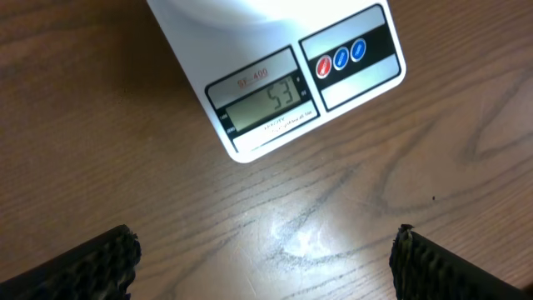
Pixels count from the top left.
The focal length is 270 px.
In camera terms, the target is the white digital scale seen at (287, 61): what left/right, up/down and forward/back move should the display seen at (276, 98) make to get there? Measure in m. -> 0.007 m to the right, then 0.025 m up, then 0.004 m back
Do you think the display is narrow enough for the gripper fingers if they open to 0.007 m? -> no
